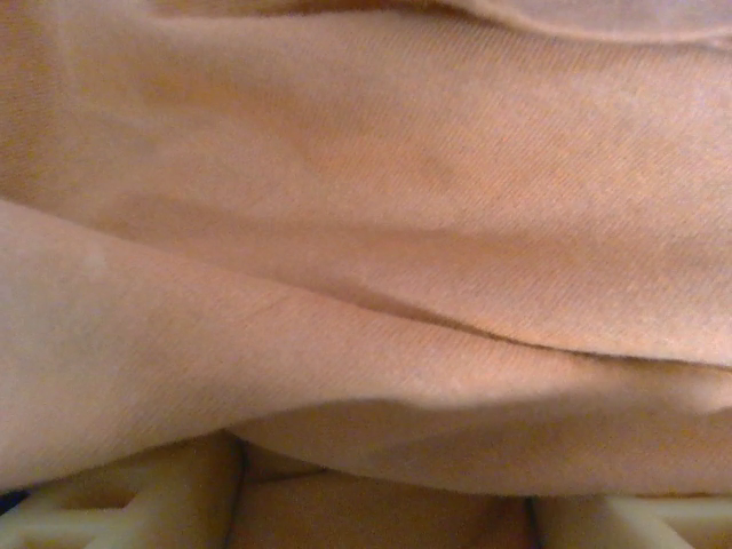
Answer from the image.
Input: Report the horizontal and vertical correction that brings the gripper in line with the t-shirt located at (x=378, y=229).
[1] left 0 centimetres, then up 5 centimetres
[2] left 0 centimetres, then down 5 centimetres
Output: [1]
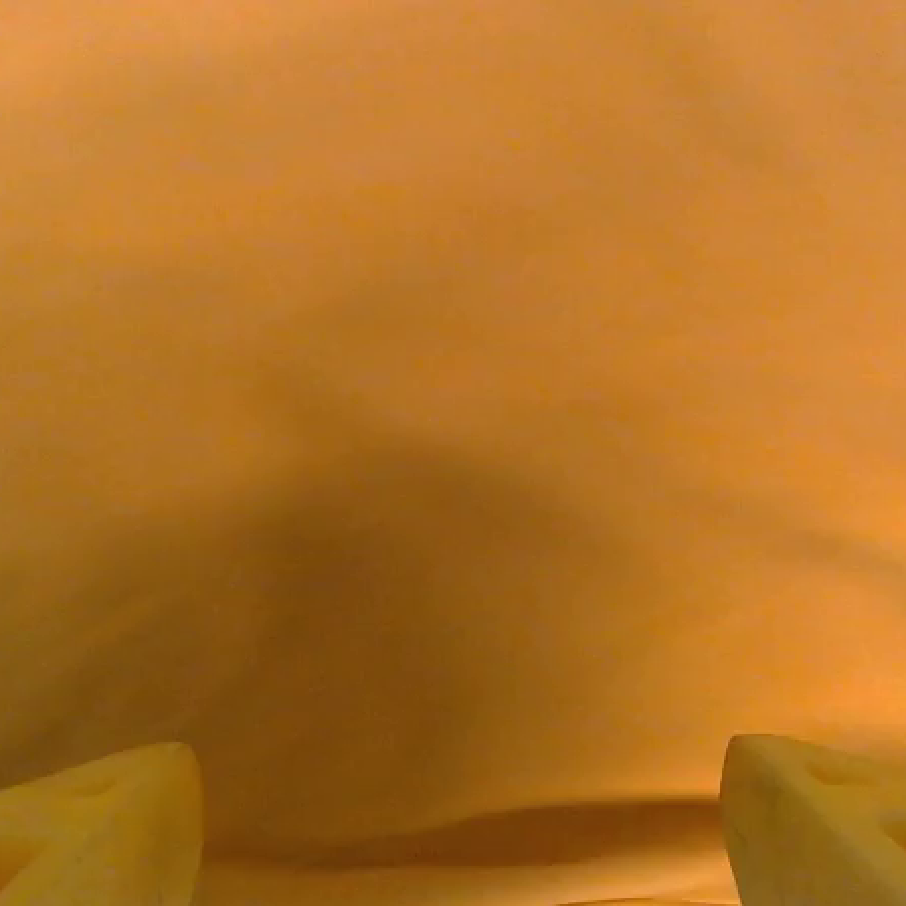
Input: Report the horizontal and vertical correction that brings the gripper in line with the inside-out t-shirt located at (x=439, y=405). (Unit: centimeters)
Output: Left 0 centimetres, then up 1 centimetre.
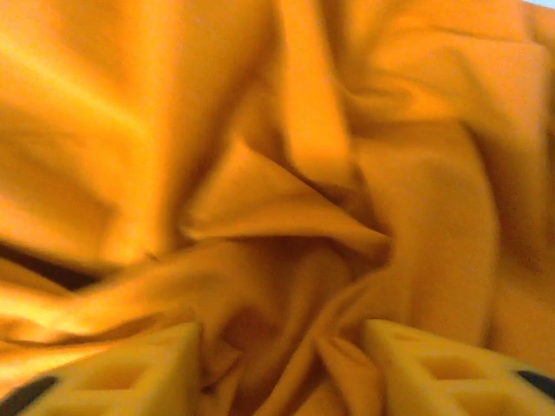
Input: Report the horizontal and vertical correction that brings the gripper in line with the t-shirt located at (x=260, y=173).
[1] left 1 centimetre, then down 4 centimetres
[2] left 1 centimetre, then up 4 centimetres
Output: [2]
